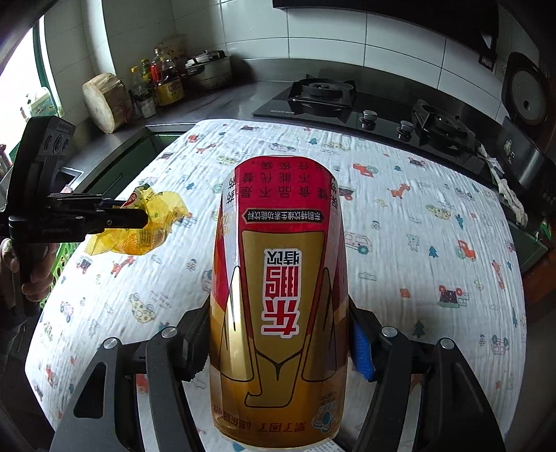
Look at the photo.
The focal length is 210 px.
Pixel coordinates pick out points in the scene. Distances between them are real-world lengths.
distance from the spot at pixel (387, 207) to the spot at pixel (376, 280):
12.1 cm
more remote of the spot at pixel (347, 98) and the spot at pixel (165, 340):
The spot at pixel (347, 98)
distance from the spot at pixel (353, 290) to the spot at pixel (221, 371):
17.4 cm
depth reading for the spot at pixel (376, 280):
21.6 cm
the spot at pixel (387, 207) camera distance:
27.9 cm
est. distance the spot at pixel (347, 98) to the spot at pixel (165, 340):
69.3 cm
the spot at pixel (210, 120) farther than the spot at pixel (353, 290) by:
28.9 cm
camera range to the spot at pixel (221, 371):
7.3 cm
